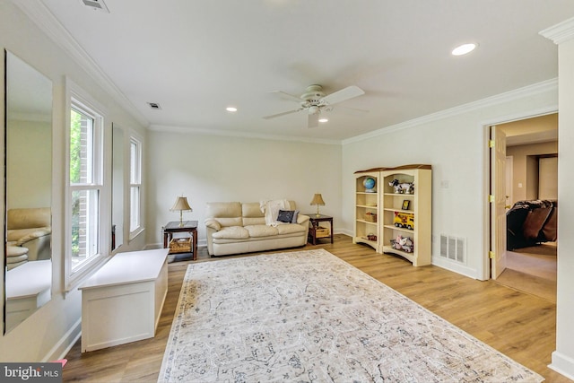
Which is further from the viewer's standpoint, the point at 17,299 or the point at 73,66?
the point at 73,66

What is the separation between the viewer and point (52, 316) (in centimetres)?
175

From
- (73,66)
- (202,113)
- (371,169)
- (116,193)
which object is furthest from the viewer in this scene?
(371,169)

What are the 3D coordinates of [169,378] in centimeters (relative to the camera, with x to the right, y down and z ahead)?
(-79, 126, 157)

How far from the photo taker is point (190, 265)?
377 cm

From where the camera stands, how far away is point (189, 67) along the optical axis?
2334 millimetres

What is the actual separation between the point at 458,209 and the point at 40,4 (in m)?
4.86

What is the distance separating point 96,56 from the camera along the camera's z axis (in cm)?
213

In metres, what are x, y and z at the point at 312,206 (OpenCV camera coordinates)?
(0.65, 0.39, 5.98)

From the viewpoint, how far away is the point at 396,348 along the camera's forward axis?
6.12 ft

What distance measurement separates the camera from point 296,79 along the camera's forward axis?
2.55 meters

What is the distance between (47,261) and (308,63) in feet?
8.66

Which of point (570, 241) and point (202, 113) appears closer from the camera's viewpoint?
point (570, 241)

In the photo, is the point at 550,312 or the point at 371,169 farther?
the point at 371,169

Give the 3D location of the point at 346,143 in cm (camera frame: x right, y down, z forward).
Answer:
(155, -126, 607)

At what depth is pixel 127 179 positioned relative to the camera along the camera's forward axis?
352cm

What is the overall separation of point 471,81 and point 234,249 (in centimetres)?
414

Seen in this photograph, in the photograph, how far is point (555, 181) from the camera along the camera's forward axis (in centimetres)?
596

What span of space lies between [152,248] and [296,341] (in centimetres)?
386

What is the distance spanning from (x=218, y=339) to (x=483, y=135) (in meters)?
4.01

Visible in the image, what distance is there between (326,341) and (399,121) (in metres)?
3.85

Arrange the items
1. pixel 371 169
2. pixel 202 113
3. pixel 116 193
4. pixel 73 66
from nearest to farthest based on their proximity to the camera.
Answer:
1. pixel 73 66
2. pixel 116 193
3. pixel 202 113
4. pixel 371 169

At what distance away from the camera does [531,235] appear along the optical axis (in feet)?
15.4
